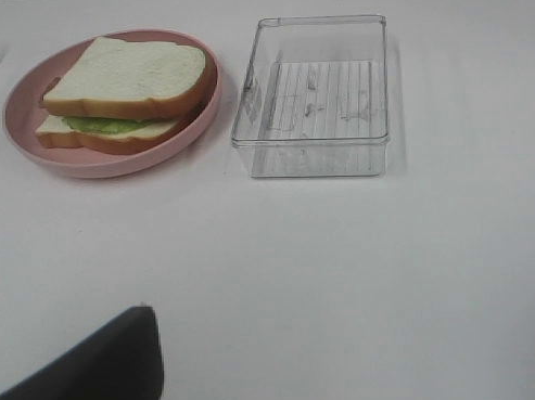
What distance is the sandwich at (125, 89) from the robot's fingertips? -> Approx. 17 inches
